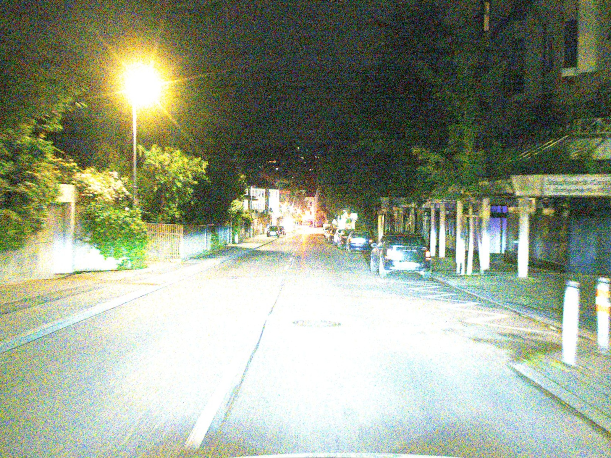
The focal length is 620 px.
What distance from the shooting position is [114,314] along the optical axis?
11449mm

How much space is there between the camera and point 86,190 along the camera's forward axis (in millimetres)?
21690

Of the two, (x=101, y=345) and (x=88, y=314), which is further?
(x=88, y=314)

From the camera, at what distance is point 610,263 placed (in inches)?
754

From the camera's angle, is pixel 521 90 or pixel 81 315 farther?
pixel 521 90

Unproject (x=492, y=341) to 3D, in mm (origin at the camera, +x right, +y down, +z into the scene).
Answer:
(2591, 1490, 8471)

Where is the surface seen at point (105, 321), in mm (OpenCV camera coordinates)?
(-3346, 1477, 10451)

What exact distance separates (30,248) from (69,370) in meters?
10.3

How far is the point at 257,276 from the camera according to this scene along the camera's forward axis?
1980 centimetres

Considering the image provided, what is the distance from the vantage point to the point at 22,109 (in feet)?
53.7

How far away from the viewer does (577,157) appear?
17.6m

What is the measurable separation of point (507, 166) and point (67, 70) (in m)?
13.1

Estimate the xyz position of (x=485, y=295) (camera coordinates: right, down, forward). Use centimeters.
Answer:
(440, 154, 1498)

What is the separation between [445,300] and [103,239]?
494 inches

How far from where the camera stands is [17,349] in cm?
800

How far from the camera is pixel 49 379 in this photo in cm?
633

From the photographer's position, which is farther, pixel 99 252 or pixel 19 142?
pixel 99 252

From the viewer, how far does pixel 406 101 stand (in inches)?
1072

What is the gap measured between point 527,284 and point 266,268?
10049 mm

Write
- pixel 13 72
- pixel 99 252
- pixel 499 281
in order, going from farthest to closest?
pixel 99 252, pixel 499 281, pixel 13 72

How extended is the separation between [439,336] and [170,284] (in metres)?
9.94

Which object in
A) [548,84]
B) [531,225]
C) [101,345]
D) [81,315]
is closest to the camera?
[101,345]

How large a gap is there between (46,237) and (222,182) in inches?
801
